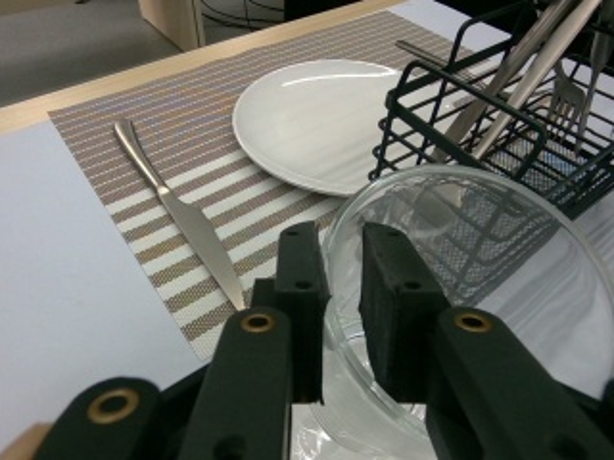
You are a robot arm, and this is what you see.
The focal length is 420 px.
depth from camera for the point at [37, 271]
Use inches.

Around 10.6 inches.

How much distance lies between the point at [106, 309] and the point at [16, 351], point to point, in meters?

Roughly 0.051 meters.

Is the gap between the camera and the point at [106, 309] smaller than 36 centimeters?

yes

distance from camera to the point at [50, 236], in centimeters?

29.0 centimeters, roughly.

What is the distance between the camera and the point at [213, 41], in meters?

Depth: 1.908 meters.

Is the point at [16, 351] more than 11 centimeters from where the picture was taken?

yes

